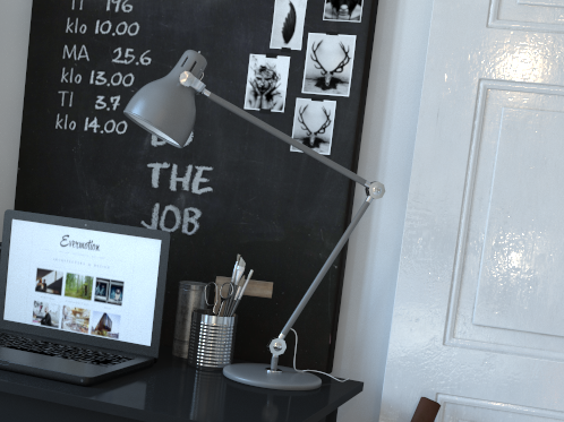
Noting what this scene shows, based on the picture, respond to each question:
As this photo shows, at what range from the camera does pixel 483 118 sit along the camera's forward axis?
7.52ft

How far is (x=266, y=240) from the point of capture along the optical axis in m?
2.55

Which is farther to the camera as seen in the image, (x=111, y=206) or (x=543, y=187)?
(x=111, y=206)

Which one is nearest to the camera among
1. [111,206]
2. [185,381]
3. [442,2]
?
[185,381]

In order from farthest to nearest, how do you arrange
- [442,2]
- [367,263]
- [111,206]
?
[111,206] > [367,263] > [442,2]

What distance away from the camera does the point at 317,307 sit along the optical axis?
2505 millimetres

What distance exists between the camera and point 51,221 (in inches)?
93.3

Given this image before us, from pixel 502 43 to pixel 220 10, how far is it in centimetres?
73

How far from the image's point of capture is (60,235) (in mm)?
2364

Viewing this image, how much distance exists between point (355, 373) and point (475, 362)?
354 mm

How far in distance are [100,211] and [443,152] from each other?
95cm

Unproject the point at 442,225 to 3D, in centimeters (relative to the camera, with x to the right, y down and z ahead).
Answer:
(36, 3, 230)

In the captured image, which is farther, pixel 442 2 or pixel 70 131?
pixel 70 131

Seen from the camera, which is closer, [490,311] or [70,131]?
[490,311]

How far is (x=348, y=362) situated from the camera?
2539 mm

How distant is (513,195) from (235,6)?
0.85m

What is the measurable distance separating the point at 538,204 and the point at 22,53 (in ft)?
4.87

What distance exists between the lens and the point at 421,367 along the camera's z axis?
7.59ft

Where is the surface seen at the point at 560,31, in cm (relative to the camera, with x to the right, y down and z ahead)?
(61, -39, 226)

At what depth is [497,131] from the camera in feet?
7.51

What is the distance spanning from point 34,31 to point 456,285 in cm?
134

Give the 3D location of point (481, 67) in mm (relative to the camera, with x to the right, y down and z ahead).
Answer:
(443, -317, 2286)

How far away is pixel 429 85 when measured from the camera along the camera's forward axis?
231cm
